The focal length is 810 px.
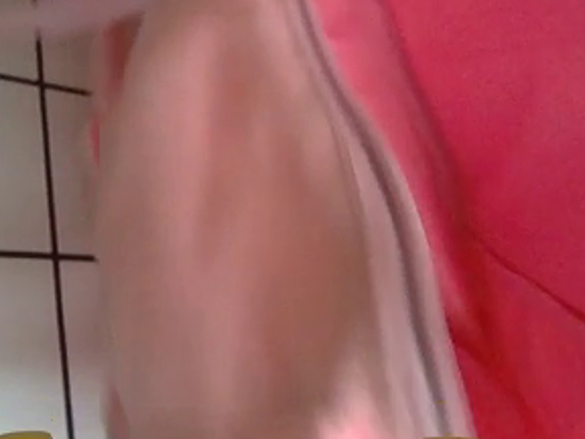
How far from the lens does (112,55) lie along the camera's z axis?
0.467m

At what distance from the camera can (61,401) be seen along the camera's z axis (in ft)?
1.261

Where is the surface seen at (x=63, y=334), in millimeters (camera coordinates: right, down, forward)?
(-115, 57, 397)

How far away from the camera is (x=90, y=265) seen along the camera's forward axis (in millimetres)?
419

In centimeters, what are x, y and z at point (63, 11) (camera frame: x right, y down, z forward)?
(-13.6, -12.4, 46.3)

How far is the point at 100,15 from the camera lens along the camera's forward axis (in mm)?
478

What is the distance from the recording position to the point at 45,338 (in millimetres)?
389

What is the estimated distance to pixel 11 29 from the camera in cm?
43.2

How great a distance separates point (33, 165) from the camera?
41.5cm

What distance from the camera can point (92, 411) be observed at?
394mm

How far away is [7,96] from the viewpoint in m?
0.418
